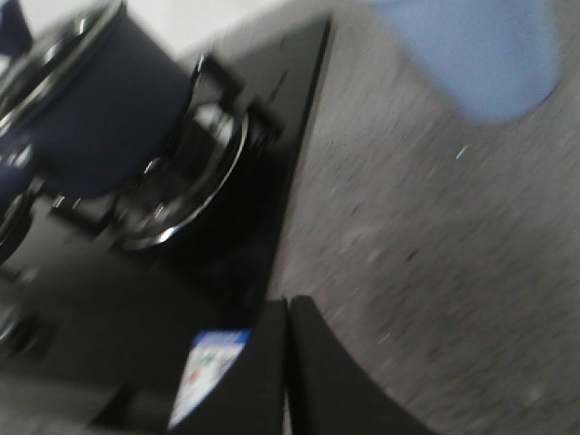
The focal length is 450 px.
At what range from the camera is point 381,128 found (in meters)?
0.319

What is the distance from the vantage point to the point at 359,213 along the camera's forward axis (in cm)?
28.4

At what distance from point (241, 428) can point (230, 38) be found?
594 mm

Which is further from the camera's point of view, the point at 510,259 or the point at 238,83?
the point at 238,83

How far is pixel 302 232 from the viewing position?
0.306 m

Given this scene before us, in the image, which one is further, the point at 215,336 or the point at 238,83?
the point at 238,83

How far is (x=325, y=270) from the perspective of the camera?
0.275 m

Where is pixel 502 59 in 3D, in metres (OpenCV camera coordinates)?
(0.102, -0.076, 0.218)

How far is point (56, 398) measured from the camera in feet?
1.191

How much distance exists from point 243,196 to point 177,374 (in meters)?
0.139

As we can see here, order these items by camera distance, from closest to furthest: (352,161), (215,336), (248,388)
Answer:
1. (248,388)
2. (215,336)
3. (352,161)

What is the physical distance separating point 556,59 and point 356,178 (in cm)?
13.4

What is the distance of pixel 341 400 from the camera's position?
7.1cm

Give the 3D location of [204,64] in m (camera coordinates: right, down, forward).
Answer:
(-0.077, -0.137, 0.407)

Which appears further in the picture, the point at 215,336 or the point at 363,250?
the point at 215,336

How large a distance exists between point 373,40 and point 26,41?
0.900ft

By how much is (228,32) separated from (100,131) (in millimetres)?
356

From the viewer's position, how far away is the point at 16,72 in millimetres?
347

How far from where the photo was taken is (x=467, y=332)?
0.206 m

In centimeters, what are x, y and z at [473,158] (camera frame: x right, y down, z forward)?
(10.3, -3.3, 25.7)

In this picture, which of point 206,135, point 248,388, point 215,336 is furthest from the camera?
point 206,135

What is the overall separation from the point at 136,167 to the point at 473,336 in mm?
257

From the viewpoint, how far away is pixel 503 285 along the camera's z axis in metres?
0.208
